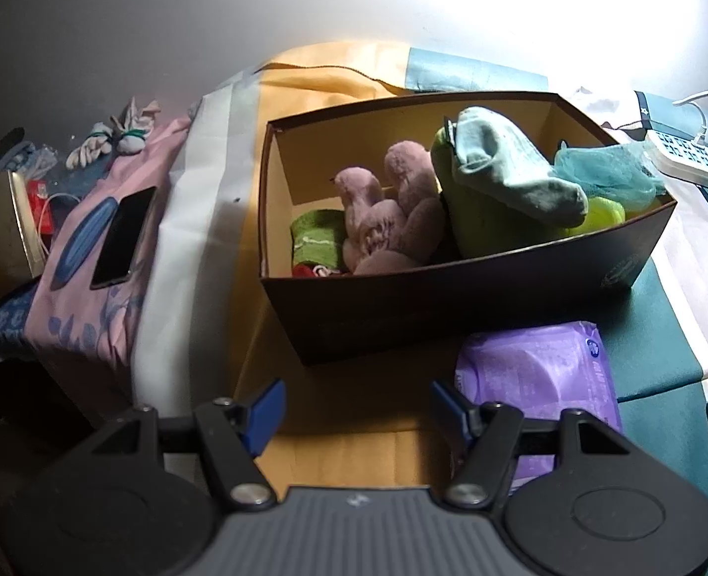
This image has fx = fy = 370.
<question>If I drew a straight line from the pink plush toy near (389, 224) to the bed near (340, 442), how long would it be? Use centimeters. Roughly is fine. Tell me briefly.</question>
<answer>17cm or so.</answer>
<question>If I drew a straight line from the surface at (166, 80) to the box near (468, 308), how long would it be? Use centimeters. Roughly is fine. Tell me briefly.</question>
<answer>68cm or so.</answer>
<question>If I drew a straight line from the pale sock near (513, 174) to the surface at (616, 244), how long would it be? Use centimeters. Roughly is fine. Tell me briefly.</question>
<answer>10cm or so.</answer>
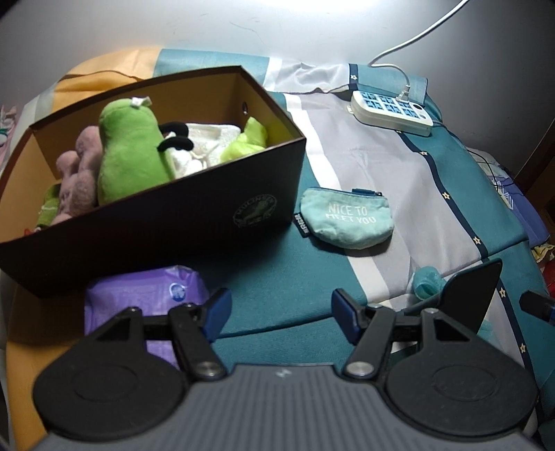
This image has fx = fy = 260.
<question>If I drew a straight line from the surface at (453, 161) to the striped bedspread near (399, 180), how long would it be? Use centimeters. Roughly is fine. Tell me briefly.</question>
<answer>18cm or so.</answer>
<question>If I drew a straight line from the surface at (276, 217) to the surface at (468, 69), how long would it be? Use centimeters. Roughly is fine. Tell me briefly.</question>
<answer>78cm or so.</answer>
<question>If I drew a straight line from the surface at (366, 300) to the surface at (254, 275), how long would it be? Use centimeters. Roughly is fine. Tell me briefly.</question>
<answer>11cm or so.</answer>
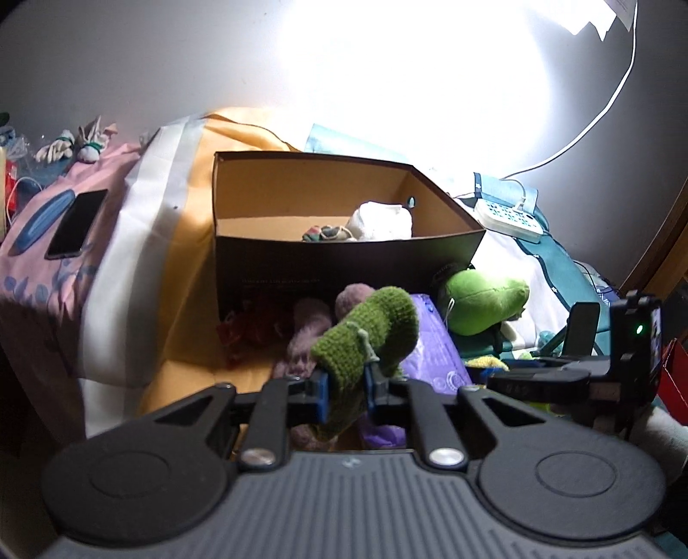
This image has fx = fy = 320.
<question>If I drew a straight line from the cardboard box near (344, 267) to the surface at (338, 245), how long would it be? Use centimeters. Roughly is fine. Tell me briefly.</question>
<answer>3cm or so.</answer>
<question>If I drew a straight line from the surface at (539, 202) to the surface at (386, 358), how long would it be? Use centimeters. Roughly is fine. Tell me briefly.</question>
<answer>97cm or so.</answer>
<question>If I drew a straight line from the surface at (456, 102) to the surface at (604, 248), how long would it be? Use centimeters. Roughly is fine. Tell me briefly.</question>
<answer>96cm or so.</answer>
